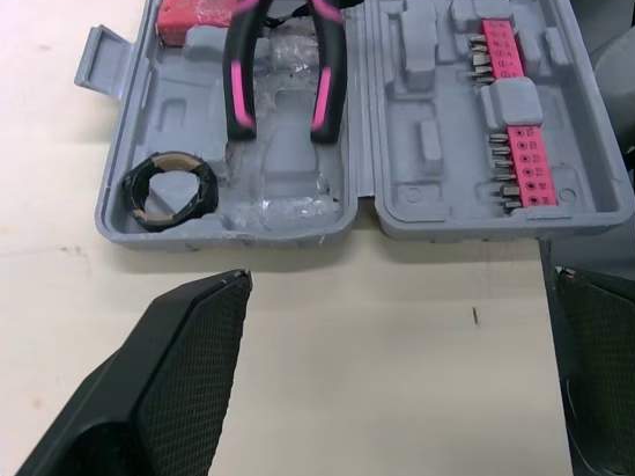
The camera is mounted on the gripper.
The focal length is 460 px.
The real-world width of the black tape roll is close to 1.7 in.
